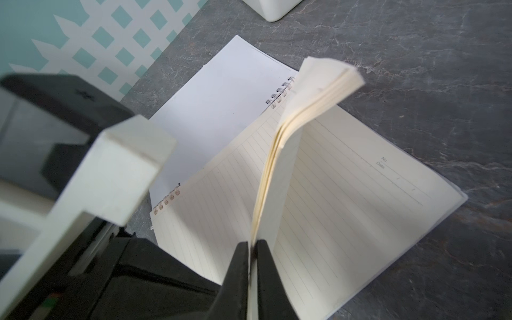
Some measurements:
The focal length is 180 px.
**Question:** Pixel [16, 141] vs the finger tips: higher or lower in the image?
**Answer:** higher

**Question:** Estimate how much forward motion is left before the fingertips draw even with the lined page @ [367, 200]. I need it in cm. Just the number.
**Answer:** 6.1

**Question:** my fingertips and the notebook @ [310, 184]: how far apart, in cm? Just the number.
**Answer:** 10.2

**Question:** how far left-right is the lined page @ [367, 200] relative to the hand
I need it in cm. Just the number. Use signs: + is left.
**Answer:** -9.9

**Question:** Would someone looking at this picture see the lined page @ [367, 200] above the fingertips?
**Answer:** yes

